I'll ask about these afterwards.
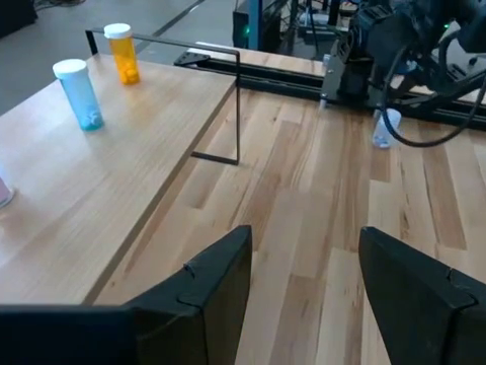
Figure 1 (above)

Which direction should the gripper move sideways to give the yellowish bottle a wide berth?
right

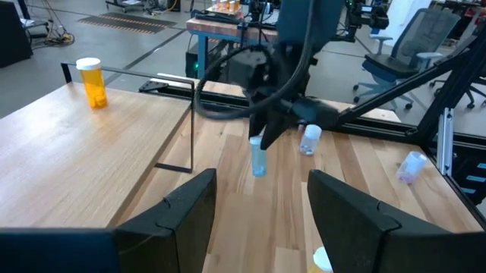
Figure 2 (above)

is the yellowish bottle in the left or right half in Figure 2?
left

